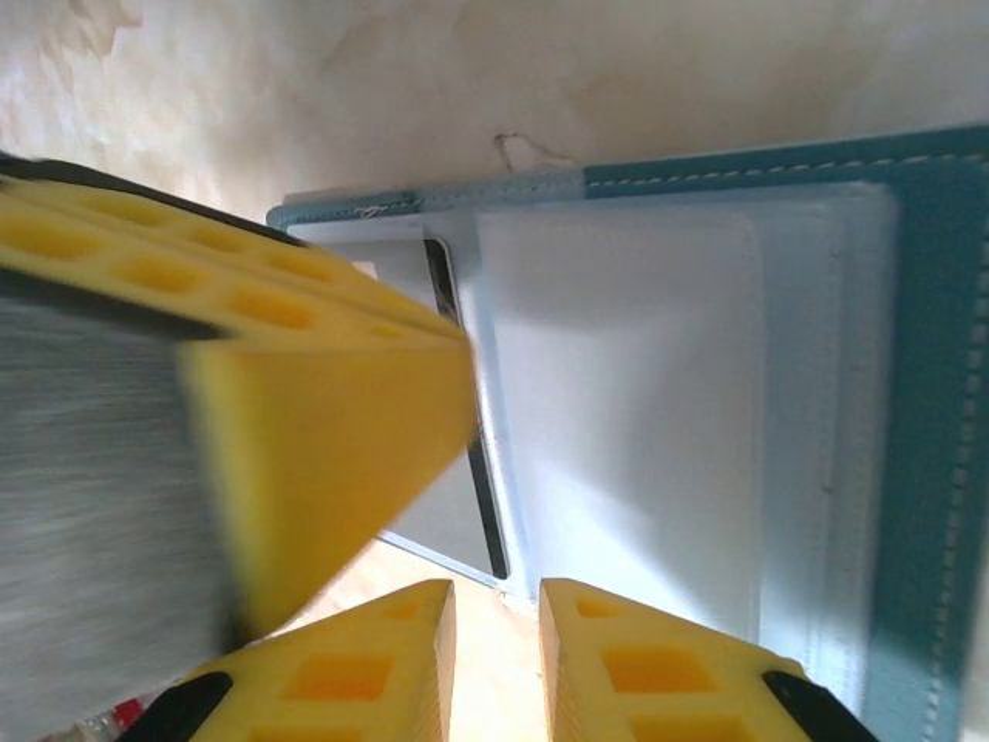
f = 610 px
> Is the credit card at (448, 520) within 2 inches of the gripper's line of approach? Answer yes or no.
yes
> how far in front of the tool tip is the credit card at (448, 520), along the approach
A rough figure will do.
Looks like 3 inches.
